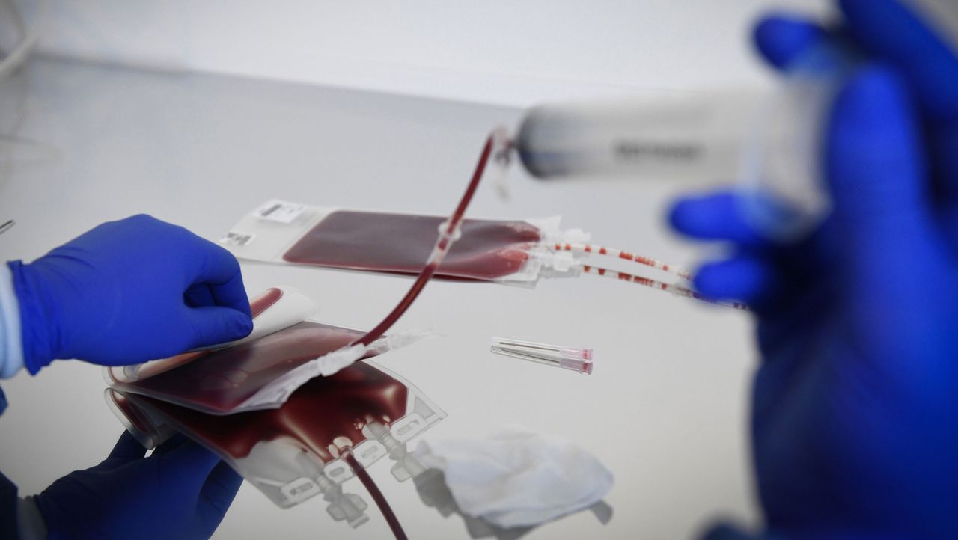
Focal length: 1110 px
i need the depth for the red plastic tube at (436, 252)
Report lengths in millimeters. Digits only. 513
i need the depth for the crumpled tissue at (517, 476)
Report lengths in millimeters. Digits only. 478
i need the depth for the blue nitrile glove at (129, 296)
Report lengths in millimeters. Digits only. 510
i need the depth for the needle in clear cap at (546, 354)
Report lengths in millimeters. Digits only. 565
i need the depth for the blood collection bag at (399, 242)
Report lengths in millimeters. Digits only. 671
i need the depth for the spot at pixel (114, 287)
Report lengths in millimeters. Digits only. 510
